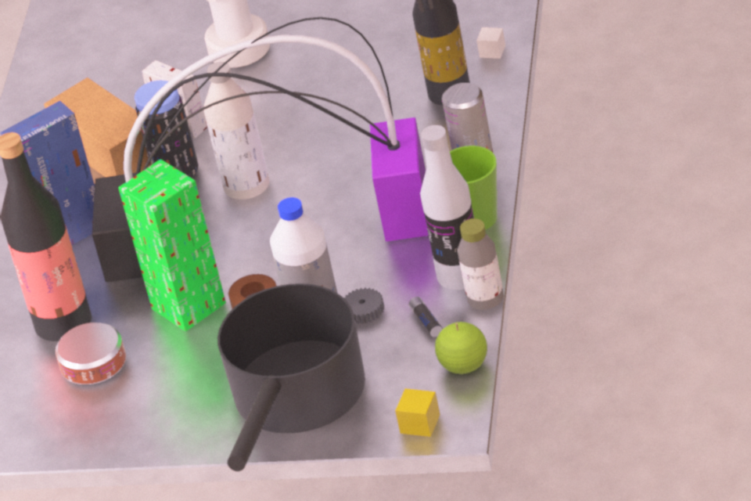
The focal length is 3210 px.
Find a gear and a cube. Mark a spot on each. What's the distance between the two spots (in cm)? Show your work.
Gear: pixel (365, 304), depth: about 403.5 cm
Cube: pixel (490, 42), depth: about 438.8 cm
Difference across the image: about 39.1 cm
Depth difference = 438.8 - 403.5 = 35.3 cm
Total distance = sqrt(difference across the image^2 + depth difference^2) = sqrt(39.1^2 + 35.3^2) = 52.7 cm
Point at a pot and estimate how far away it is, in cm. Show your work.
Pixel: (289, 362)
Edge pixels: (227, 380), (364, 369)
Size in the image = sqrt((364 - 227)^2 + (380 - 369)^2) = 137 px
Actual size: about 16.8 cm
Depth = focal length * actual size / size in the image = 3210 * 16.8 / 137 = 393.6 cm
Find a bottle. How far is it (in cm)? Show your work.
Pixel: (300, 248)
Edge pixels: (288, 198), (307, 284)
Size in the image = sqrt((307 - 288)^2 + (284 - 198)^2) = 88 px
Actual size: about 11.3 cm
Depth = focal length * actual size / size in the image = 3210 * 11.3 / 88 = 412.2 cm
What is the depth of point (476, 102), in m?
4.121
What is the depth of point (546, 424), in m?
4.813
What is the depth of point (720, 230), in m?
5.084
